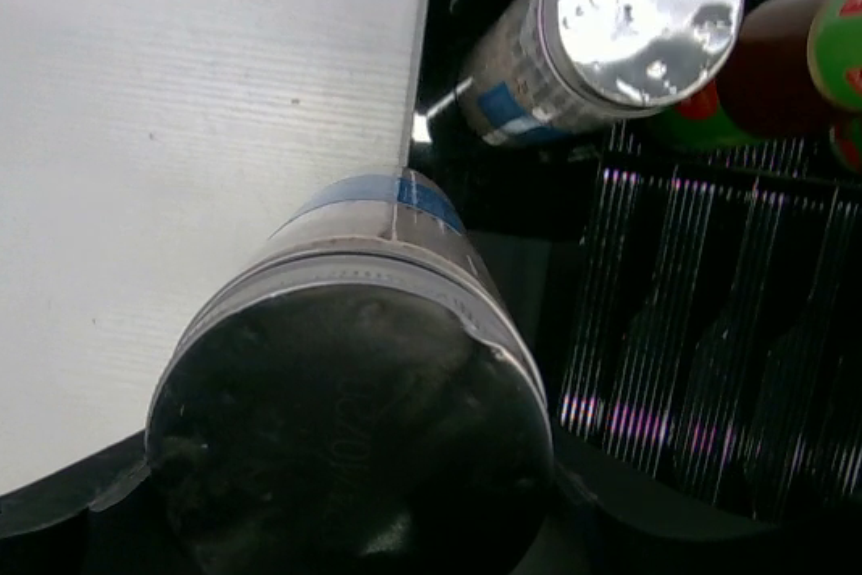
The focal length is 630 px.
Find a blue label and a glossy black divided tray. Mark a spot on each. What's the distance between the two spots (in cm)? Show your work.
Blue label: at (510, 120), depth ≈ 25.7 cm
Glossy black divided tray: at (711, 306), depth ≈ 34.6 cm
Difference in the image plane ≈ 14.7 cm
Depth difference = 34.6 − 25.7 = 8.9 cm
Straight-line distance = √(difference in the image plane² + depth difference²) = √(14.7² + 8.9²) = 17.2 cm
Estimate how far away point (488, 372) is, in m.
0.08
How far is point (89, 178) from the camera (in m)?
0.32
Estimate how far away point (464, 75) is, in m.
0.30
